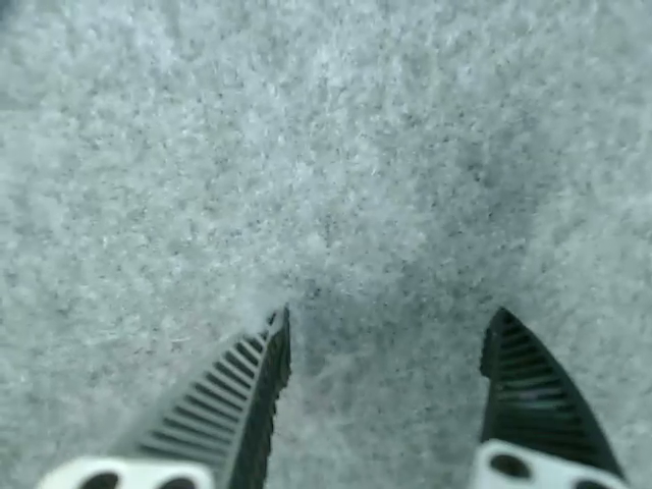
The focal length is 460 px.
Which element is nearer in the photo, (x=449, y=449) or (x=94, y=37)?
(x=94, y=37)

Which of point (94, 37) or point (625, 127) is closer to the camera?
point (94, 37)

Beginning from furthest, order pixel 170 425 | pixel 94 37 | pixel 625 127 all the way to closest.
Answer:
pixel 625 127 > pixel 94 37 > pixel 170 425

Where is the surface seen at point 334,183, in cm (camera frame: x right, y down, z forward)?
(0.3, -1.9, 13.9)

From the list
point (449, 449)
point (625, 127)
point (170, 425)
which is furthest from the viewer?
point (449, 449)

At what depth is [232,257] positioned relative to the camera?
14.3 cm

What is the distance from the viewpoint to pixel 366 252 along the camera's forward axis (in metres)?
0.148

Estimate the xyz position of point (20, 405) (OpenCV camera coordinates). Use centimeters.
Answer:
(-10.0, 5.2, 15.1)

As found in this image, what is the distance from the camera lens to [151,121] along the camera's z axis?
128 millimetres

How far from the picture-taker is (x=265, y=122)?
5.17 inches

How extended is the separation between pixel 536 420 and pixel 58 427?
15.1 cm

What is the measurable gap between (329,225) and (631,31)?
0.344 feet

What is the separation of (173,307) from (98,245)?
2.9cm

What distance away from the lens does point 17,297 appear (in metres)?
0.140

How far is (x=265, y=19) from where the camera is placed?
0.123 m

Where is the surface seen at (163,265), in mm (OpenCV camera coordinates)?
(-49, 6, 141)

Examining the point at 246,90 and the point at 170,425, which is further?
the point at 246,90

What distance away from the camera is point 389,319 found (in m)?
0.157

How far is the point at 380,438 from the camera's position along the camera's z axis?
17.3 centimetres

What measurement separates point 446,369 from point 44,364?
13.5cm

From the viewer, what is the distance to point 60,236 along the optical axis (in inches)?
5.33

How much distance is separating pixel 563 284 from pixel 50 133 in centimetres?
16.7

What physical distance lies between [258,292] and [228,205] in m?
0.030
